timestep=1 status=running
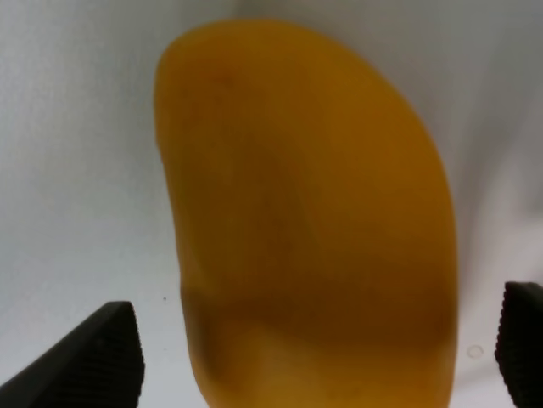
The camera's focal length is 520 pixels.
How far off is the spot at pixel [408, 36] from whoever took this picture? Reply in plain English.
The depth is 13.9 cm.
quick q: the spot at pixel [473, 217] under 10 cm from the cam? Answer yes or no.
No.
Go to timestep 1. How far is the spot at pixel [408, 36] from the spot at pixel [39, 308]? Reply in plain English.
~14.7 cm
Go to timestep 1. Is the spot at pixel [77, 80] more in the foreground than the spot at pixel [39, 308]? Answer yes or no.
Yes.
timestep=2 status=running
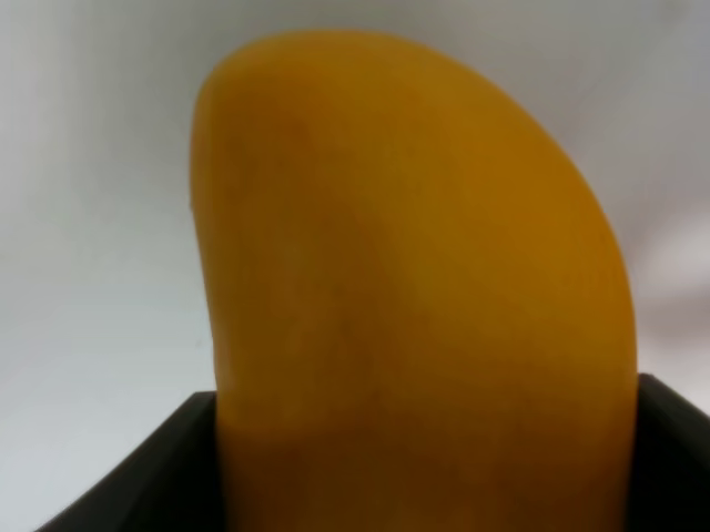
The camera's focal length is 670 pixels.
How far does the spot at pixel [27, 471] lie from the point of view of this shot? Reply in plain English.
I'd estimate 20.9 cm.
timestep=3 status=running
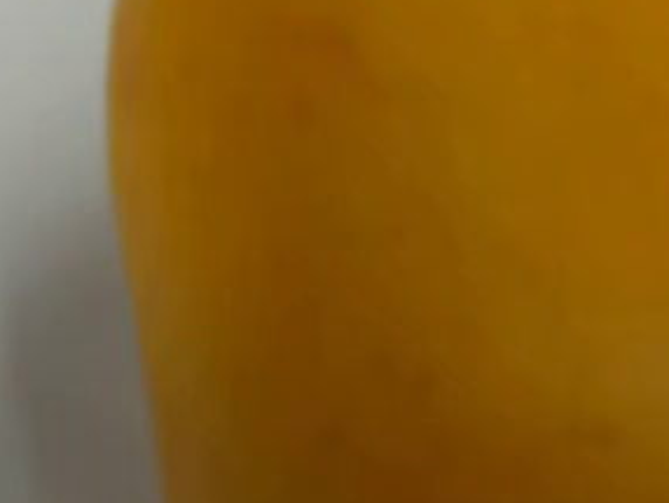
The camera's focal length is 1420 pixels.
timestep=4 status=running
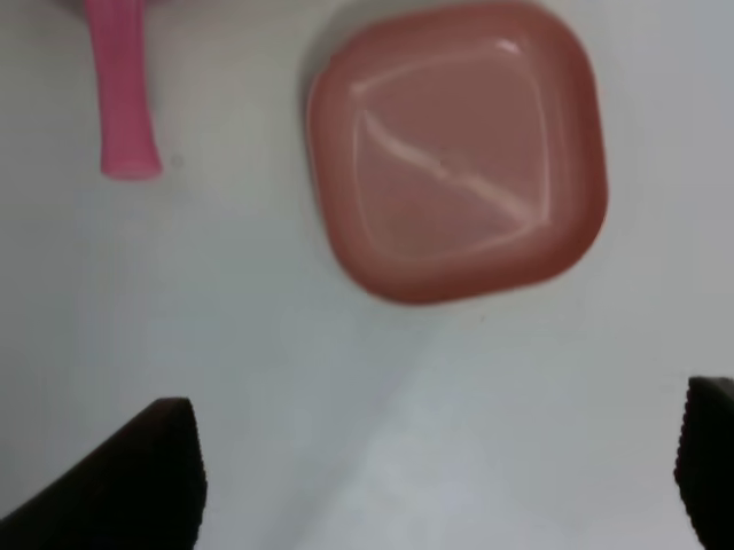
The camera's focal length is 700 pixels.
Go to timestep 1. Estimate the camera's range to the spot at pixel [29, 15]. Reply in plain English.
Around 13.5 cm.
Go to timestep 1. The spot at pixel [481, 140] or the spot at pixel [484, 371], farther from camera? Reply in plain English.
The spot at pixel [484, 371], it's more distant.
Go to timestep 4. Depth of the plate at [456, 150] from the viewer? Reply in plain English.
I'd estimate 35.4 cm.
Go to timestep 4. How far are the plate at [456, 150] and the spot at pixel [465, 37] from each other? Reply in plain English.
I get 5.5 cm.
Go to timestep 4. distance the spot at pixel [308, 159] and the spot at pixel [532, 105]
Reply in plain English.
roughly 11.8 cm
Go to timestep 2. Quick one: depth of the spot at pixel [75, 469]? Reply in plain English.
21.0 cm, roughly.
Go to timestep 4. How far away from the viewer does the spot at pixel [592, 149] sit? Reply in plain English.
It's roughly 35.8 cm from the lens.
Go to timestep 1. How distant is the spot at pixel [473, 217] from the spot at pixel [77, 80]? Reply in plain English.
Best guess: 12.5 cm.
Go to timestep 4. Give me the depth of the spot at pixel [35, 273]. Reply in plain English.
About 32.7 cm.
